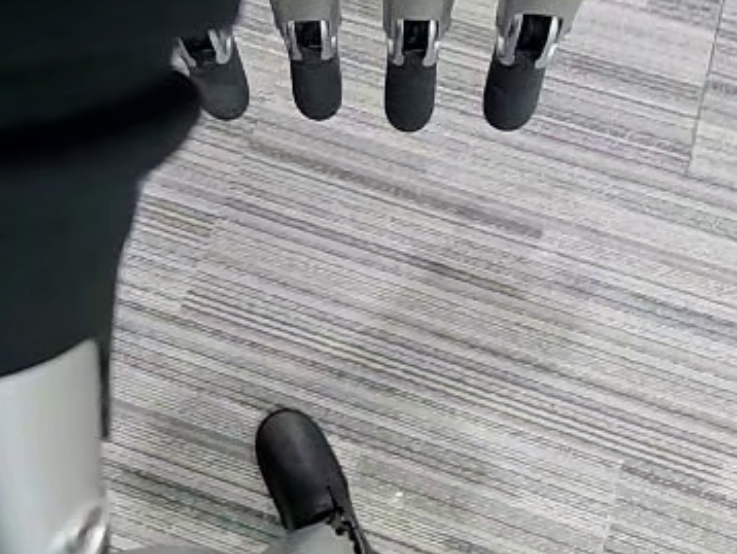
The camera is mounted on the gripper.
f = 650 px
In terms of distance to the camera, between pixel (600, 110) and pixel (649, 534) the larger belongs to pixel (600, 110).
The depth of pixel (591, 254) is 65.7 cm.
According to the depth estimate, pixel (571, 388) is 62.4 cm from the camera.
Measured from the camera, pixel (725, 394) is 62.4 cm away.
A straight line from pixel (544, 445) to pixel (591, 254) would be 19.6 cm long.
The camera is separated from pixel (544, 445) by 61.1 cm.
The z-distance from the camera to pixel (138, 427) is 61.5 cm.
